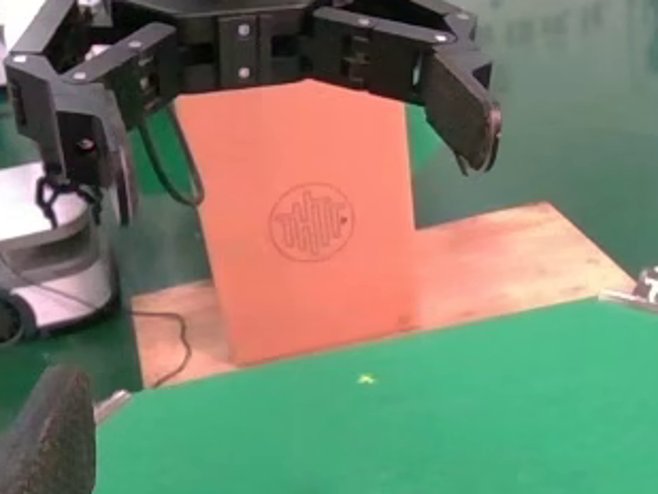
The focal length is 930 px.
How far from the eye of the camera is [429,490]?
694mm

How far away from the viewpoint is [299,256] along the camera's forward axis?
158.0cm

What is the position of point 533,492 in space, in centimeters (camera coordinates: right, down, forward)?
(15.5, 18.7, 68.7)

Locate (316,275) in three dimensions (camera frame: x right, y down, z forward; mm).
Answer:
(-21, 52, 1601)

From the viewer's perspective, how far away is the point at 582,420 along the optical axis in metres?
0.760

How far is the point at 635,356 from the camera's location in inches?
32.70

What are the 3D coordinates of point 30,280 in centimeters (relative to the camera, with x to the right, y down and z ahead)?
(-61.7, 7.1, 193.4)

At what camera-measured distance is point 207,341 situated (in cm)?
183.2

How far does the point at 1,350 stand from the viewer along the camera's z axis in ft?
6.671

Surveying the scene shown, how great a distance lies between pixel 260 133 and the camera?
146.7cm

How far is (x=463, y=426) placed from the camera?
759 millimetres

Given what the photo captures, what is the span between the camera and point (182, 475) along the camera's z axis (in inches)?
28.33
